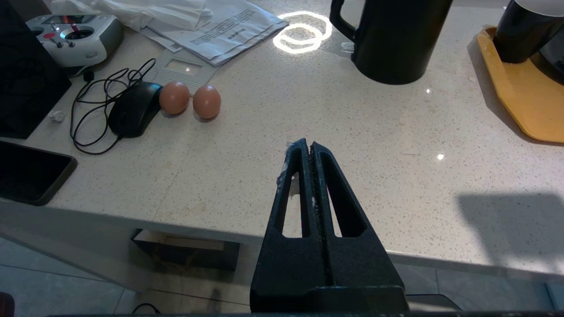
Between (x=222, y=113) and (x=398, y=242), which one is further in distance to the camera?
(x=222, y=113)

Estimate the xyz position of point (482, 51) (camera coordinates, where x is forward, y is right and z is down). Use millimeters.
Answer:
(521, 368, -205)

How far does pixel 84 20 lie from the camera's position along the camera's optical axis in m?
0.56

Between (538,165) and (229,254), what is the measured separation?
0.94 m

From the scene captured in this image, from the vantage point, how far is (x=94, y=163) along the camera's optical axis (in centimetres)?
42.9

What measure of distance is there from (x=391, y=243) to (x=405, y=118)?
217mm

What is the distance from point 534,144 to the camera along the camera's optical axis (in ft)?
1.41

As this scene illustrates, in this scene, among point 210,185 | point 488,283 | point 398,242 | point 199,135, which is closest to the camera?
point 398,242

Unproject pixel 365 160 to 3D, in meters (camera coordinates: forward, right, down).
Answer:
(0.420, 0.122, -0.004)

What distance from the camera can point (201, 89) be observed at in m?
0.46

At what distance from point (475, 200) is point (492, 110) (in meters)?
0.19

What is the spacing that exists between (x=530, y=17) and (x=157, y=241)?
1.13 meters

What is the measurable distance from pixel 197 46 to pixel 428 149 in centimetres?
46.9

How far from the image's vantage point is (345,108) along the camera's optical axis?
0.48 metres

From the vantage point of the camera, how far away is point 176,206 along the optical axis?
0.39 m

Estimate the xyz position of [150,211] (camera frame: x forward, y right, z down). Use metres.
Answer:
(0.383, -0.177, 0.066)

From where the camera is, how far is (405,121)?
461 mm

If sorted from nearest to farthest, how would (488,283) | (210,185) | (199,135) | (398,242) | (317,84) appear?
(398,242) → (210,185) → (199,135) → (317,84) → (488,283)

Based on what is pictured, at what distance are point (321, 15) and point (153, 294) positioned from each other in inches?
47.83

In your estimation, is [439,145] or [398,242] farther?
[439,145]

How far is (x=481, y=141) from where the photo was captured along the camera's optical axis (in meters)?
0.44

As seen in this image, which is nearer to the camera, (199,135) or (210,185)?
(210,185)

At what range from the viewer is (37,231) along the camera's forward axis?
0.69m
